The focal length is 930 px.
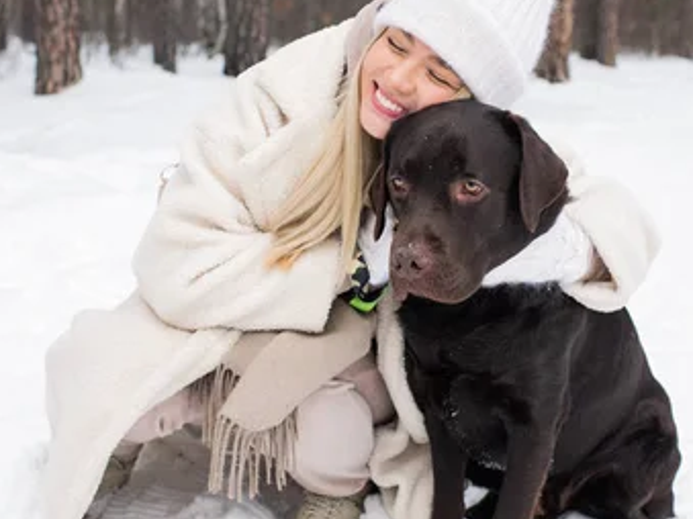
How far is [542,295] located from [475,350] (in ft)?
0.73

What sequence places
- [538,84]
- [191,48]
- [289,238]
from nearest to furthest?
[289,238], [538,84], [191,48]

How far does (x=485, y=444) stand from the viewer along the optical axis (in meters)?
2.45

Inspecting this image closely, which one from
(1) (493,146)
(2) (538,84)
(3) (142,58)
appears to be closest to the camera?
(1) (493,146)

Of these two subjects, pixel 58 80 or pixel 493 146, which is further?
pixel 58 80

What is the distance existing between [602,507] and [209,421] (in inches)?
44.9

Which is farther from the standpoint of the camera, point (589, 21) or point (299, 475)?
point (589, 21)

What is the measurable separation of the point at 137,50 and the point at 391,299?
602 inches

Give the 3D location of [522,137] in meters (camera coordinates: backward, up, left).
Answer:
(-2.11, 0.28, -0.40)

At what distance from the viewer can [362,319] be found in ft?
8.62

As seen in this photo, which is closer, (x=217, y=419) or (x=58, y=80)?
(x=217, y=419)

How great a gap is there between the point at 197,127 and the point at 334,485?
108cm

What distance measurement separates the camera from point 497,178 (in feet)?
6.84

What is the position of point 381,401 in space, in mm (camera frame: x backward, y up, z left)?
(-2761, -419, -104)

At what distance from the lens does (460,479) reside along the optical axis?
255 cm

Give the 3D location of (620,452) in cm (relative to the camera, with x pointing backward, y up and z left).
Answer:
(-259, -54, -77)

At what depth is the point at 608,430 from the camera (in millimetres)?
2591

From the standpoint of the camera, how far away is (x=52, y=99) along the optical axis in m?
8.67

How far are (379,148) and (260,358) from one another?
2.09 feet

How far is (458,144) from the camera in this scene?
205cm

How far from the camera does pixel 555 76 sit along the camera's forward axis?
445 inches

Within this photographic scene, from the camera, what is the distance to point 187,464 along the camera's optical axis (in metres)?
3.09

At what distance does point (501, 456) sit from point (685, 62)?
17.6m
